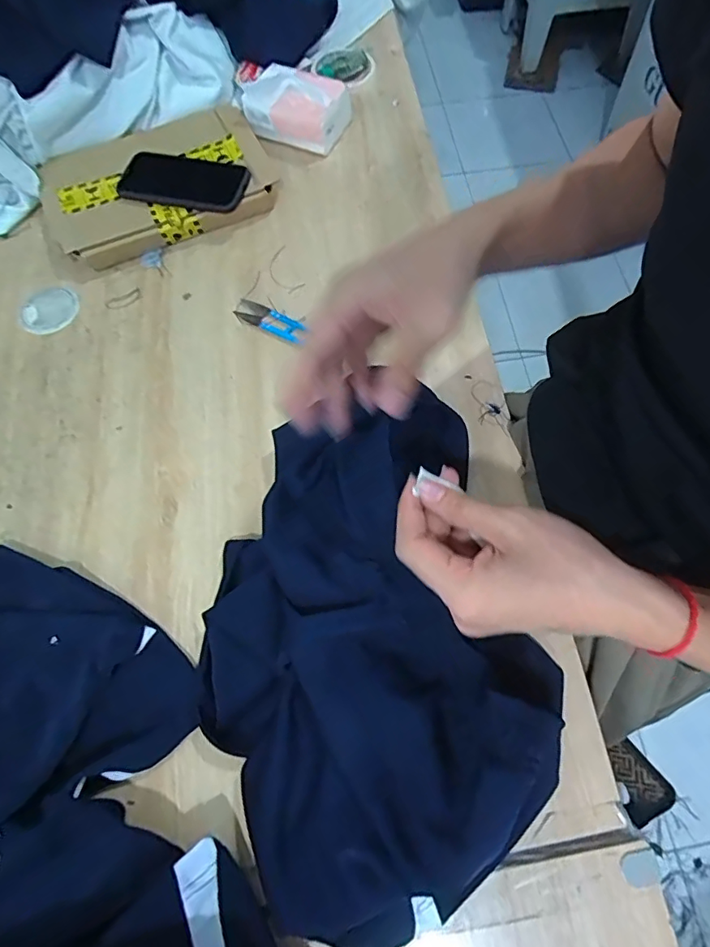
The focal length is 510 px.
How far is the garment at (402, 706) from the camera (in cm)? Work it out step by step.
Endpoints: (378, 412), (378, 946)
Physical span ~ 44.7 cm
Span in pixels = 946 - 412 = 534 px
Distance from the camera = focal length * physical span / span in pixels = 510 * 44.7 / 534 = 42.7 cm
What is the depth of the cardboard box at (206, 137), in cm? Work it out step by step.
Endpoints: (45, 227), (265, 150)
Physical span ~ 30.1 cm
Span in pixels = sqrt((265 - 45)**2 + (227 - 150)**2) = 233 px
Distance from the camera = focal length * physical span / span in pixels = 510 * 30.1 / 233 = 65.9 cm
